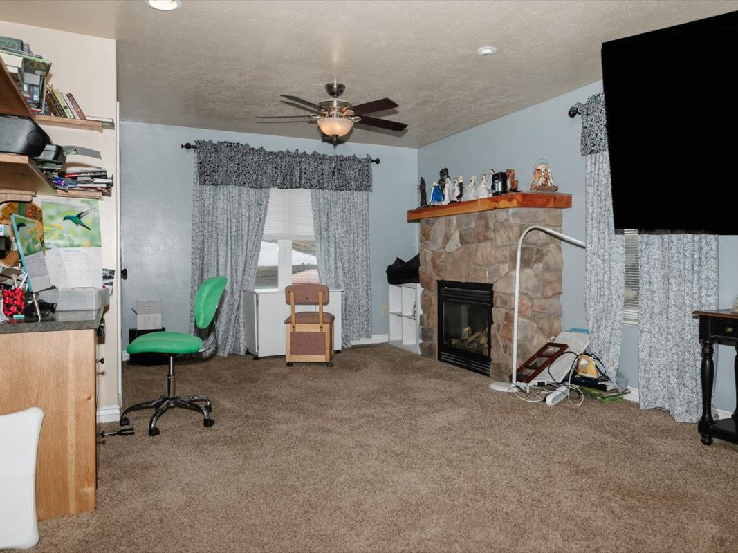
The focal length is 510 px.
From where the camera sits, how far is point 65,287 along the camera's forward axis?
2.85 meters

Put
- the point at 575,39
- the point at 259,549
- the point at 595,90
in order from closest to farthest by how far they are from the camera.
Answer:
the point at 259,549 → the point at 575,39 → the point at 595,90

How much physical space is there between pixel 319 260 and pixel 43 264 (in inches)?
141

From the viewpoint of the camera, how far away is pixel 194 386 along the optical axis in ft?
13.9

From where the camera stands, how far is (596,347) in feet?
13.0

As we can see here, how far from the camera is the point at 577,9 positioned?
2.81 metres

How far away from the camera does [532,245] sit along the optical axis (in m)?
4.32

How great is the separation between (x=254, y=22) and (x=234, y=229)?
285cm

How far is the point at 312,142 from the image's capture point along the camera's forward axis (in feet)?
19.7

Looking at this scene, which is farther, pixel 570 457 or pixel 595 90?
pixel 595 90

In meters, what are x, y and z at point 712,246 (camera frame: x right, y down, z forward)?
(2.16, -0.19, 3.18)

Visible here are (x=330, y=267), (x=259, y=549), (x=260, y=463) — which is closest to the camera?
(x=259, y=549)

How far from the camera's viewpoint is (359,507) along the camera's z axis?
218cm

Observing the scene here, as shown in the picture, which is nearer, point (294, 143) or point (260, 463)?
point (260, 463)

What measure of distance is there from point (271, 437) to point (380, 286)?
3529 millimetres

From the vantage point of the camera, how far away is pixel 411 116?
499 cm

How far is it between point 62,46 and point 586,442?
12.9ft

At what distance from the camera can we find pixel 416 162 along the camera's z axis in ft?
21.4

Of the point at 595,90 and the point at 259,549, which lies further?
the point at 595,90

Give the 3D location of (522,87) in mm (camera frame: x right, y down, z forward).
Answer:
(1237, -1523, 4112)

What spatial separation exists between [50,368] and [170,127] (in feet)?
13.0

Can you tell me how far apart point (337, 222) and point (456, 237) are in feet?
5.38

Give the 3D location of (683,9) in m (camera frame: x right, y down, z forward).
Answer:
(1.74, -1.48, 2.81)
